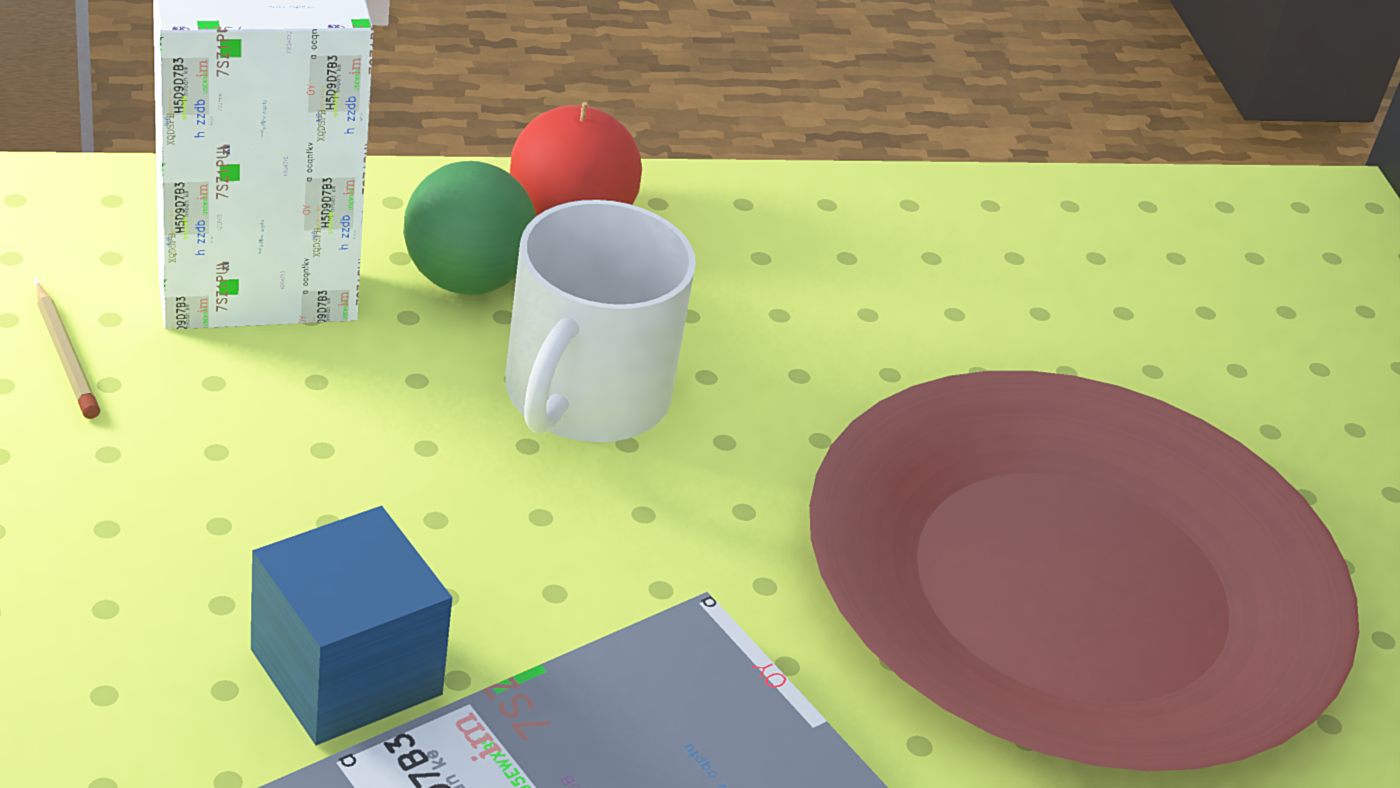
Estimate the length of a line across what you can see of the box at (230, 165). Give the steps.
True span ≈ 9.4 cm
Endpoints: (157, 165), (365, 165)
Apparent span = 365 − 157 = 208 px
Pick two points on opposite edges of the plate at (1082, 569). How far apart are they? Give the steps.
True span ≈ 25.1 cm
Endpoints: (818, 470), (1350, 670)
Apparent span = √((1350 − 818)² + (670 − 470)²) = 568 px
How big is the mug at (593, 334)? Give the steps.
True span ≈ 11.5 cm
Endpoints: (576, 439), (616, 202)
Apparent span = √((616 − 576)² + (439 − 202)²) = 240 px
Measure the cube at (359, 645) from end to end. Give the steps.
True span ≈ 8.2 cm
Endpoints: (313, 529), (388, 716)
Apparent span = √((388 − 313)² + (716 − 529)²) = 201 px
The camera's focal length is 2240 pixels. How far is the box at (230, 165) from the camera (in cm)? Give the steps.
Distance from the camera = focal length × true span ÷ apparent span = 2240 × 9.4 ÷ 208 = 101.2 cm
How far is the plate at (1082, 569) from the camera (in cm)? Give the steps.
Distance from the camera = focal length × true span ÷ apparent span = 2240 × 25.1 ÷ 568 = 99.0 cm
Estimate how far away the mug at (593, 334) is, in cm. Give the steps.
Distance from the camera = focal length × true span ÷ apparent span = 2240 × 11.5 ÷ 240 = 107.3 cm
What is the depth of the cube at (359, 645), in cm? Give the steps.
Distance from the camera = focal length × true span ÷ apparent span = 2240 × 8.2 ÷ 201 = 91.4 cm
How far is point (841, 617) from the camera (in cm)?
99.8
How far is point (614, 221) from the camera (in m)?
1.07
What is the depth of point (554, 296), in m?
1.01
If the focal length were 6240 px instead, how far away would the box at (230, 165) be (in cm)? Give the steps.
Distance from the camera = focal length × true span ÷ apparent span = 6240 × 9.4 ÷ 208 = 282.0 cm
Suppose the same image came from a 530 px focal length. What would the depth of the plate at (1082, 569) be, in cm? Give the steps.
Distance from the camera = focal length × true span ÷ apparent span = 530 × 25.1 ÷ 568 = 23.4 cm
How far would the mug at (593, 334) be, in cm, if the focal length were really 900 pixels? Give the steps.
Distance from the camera = focal length × true span ÷ apparent span = 900 × 11.5 ÷ 240 = 43.1 cm
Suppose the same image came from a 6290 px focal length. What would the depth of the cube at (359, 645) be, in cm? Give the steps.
Distance from the camera = focal length × true span ÷ apparent span = 6290 × 8.2 ÷ 201 = 256.6 cm
